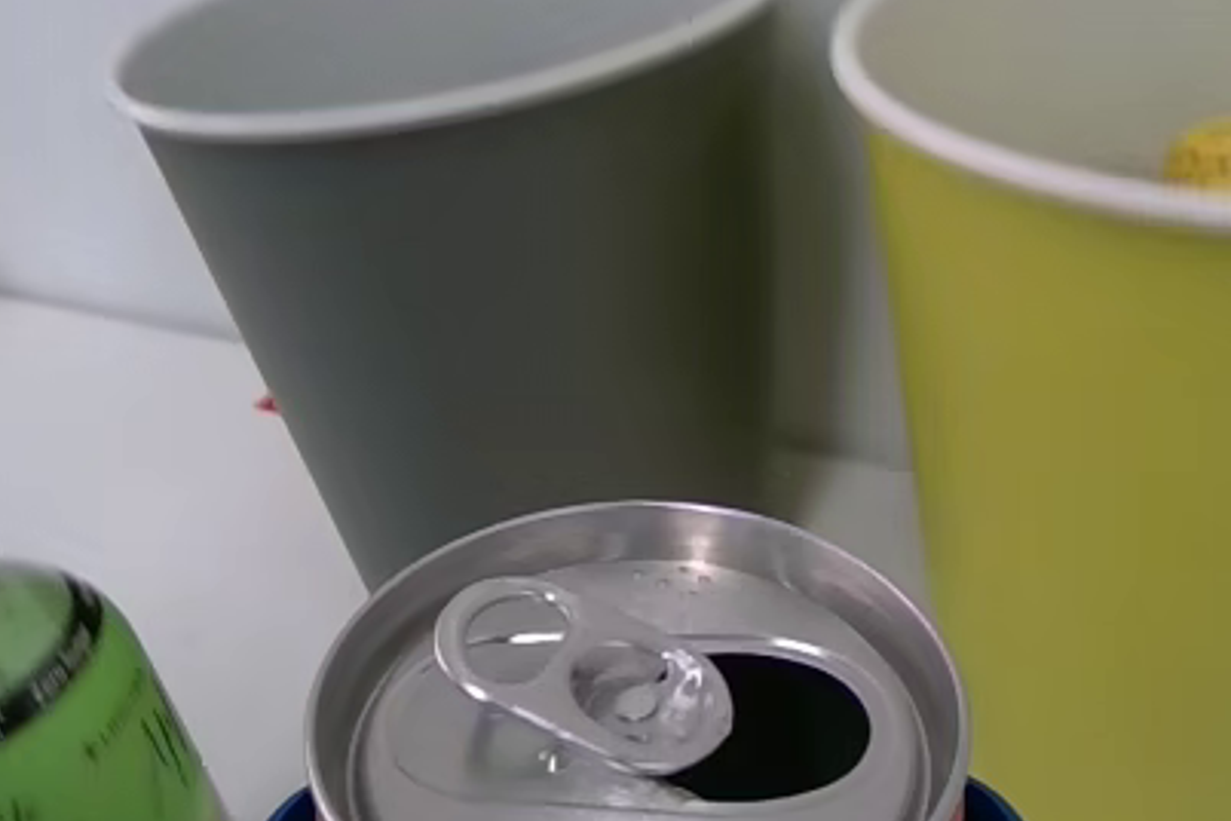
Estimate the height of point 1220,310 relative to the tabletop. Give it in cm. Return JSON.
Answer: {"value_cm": 21.7}
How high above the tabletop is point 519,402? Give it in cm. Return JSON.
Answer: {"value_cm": 14.6}
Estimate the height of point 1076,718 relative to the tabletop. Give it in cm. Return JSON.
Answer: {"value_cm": 9.4}
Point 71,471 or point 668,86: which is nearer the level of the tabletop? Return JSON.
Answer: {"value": "point 71,471"}
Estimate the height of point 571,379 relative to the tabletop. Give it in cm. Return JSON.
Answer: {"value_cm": 15.0}
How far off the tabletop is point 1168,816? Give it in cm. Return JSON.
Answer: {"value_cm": 7.0}
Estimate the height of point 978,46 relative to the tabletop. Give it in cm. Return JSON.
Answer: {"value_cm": 20.8}
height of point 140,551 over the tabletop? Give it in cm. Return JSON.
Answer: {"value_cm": 0.0}
